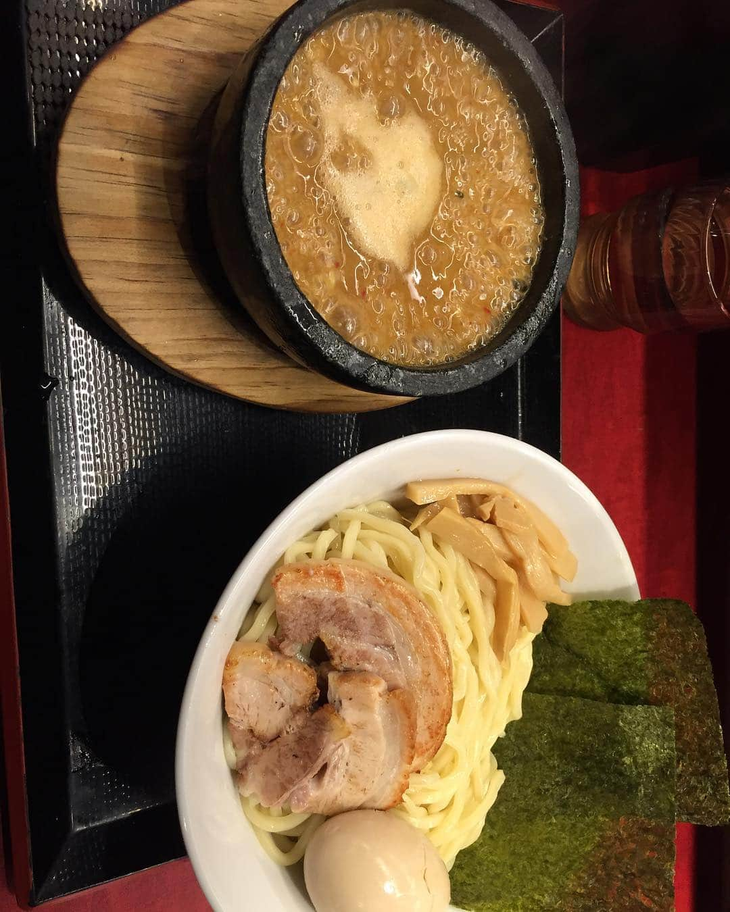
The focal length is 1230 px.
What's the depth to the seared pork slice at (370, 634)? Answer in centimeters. 45.2 centimeters
